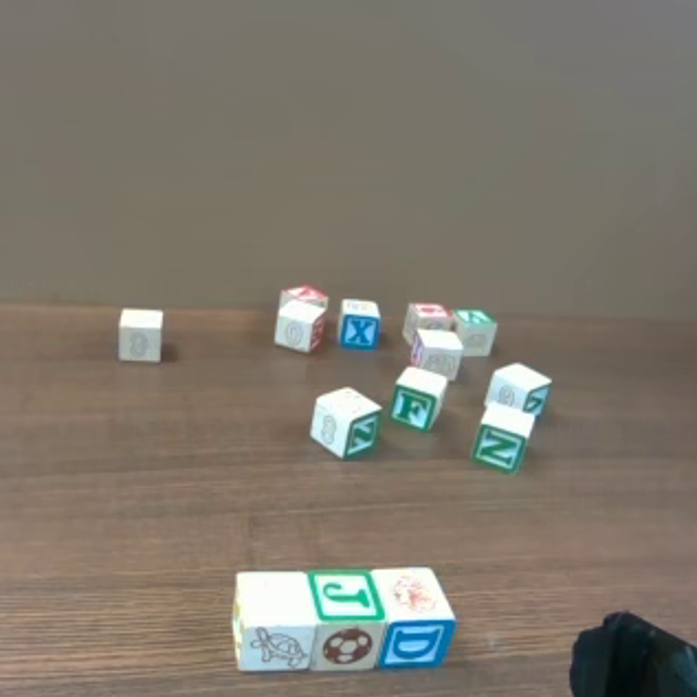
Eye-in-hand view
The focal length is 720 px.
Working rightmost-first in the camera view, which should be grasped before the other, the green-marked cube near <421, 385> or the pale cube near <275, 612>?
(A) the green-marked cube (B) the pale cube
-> A
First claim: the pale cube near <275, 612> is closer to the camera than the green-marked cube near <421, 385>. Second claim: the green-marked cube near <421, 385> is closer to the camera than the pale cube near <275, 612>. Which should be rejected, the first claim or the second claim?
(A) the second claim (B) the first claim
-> A
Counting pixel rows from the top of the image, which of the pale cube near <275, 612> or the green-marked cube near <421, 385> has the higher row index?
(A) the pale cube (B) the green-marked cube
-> A
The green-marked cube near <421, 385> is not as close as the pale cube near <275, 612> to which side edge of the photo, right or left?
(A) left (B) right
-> A
